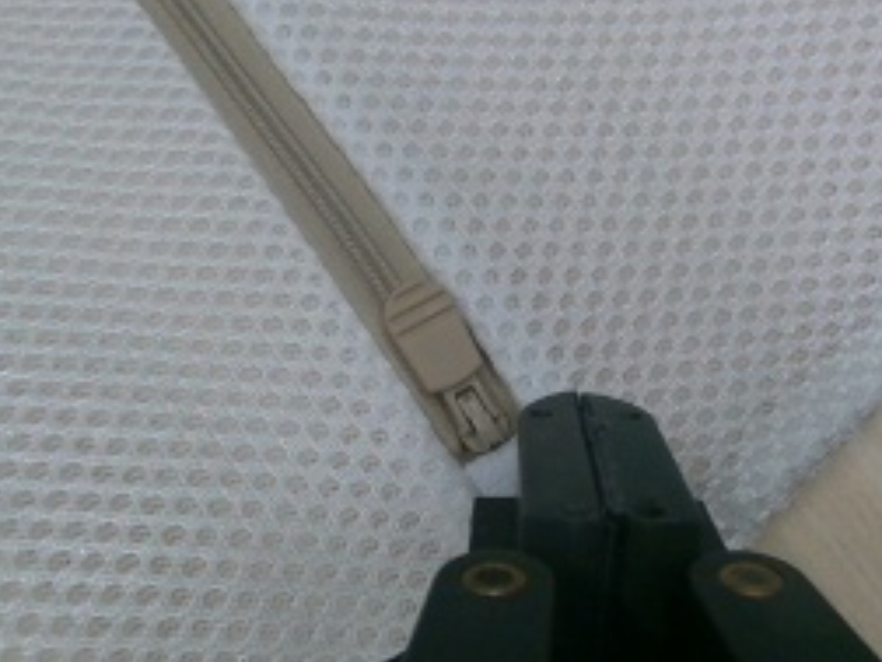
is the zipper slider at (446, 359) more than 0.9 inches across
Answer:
No.
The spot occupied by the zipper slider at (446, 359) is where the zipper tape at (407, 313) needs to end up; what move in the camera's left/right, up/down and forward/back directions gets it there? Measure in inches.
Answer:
Right by 0.2 inches, then down by 0.3 inches, then back by 0.1 inches.
